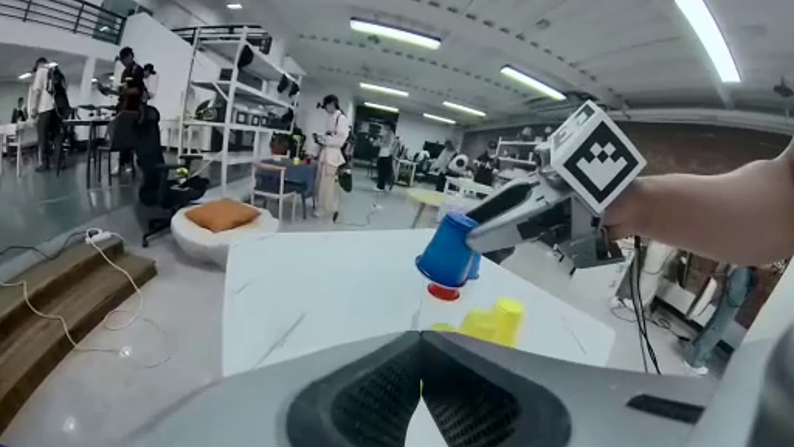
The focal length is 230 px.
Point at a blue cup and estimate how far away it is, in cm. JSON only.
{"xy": [448, 252], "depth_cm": 27.5}
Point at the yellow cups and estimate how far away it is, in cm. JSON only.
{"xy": [487, 322], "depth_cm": 30.2}
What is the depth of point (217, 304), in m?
1.129
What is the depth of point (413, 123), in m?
5.577
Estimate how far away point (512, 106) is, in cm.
509.5
